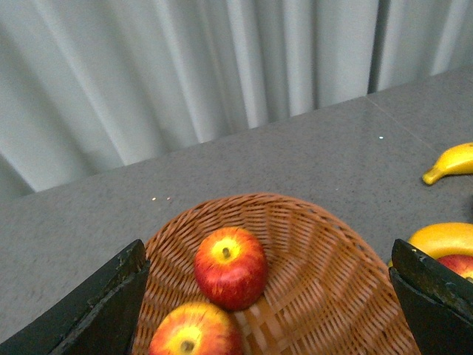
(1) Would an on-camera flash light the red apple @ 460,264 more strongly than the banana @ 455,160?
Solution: yes
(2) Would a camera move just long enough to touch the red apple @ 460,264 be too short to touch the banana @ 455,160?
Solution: yes
